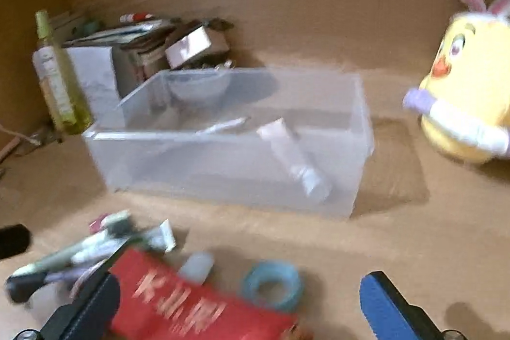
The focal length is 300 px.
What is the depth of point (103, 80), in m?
0.382
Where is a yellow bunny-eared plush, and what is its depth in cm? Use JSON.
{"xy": [482, 71], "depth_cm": 19.8}
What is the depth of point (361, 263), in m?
0.212
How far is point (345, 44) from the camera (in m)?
0.371
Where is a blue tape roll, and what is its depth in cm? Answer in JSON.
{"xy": [282, 272], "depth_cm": 19.7}
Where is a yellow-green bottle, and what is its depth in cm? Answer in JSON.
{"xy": [67, 104], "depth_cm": 40.9}
